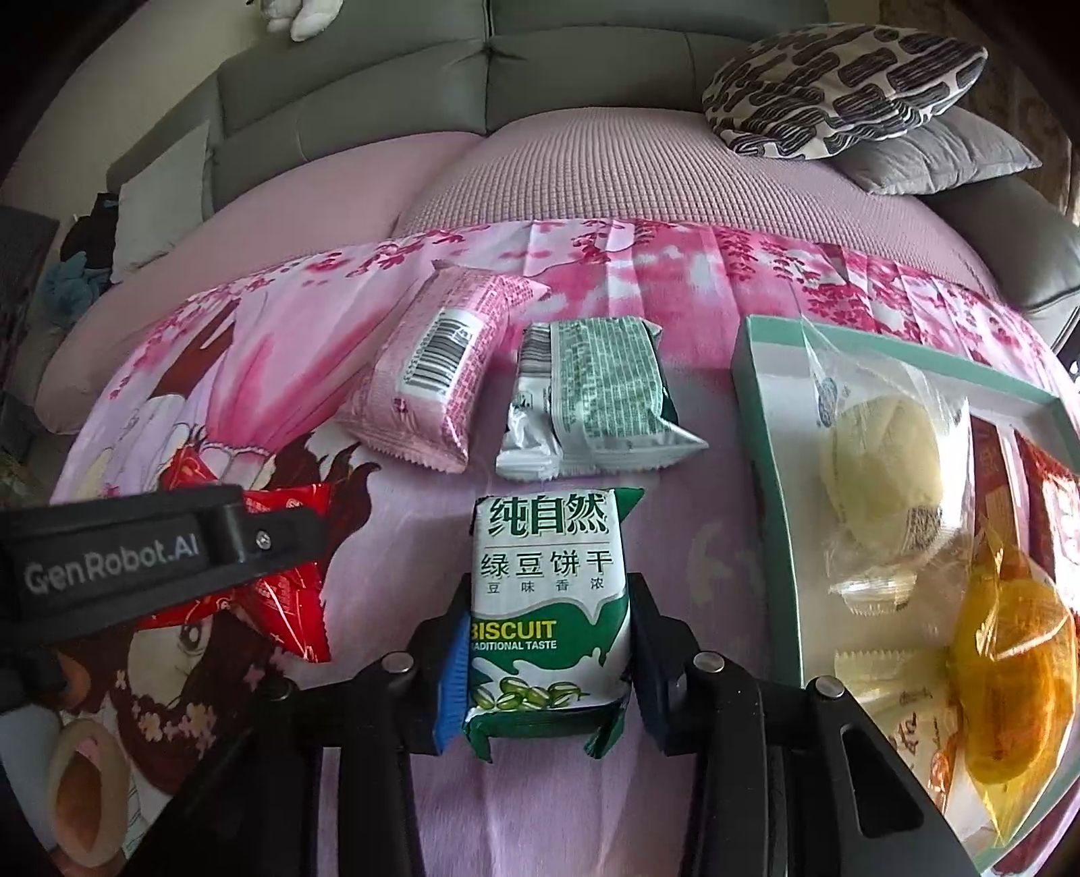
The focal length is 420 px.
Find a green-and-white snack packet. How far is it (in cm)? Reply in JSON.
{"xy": [549, 643], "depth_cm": 9.3}
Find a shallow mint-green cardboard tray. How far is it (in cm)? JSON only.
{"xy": [759, 330], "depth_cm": 14.6}
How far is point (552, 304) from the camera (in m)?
0.198
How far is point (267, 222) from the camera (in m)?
0.402
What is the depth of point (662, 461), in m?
0.132
